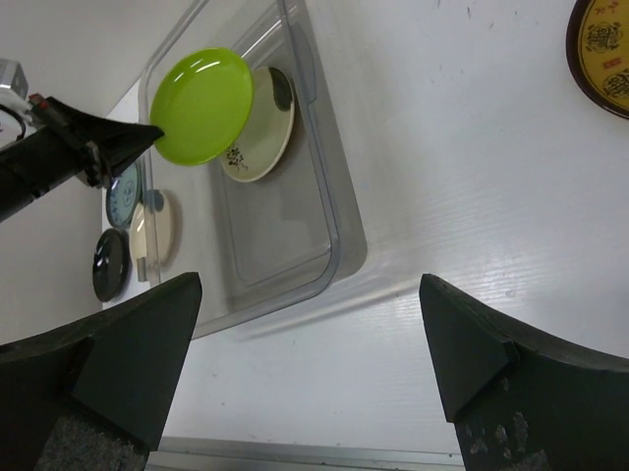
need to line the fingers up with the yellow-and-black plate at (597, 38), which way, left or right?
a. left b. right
b.

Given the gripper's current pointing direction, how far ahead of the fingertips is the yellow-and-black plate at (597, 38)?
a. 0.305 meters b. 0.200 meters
b.

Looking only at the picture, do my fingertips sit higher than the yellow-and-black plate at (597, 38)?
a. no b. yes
a.

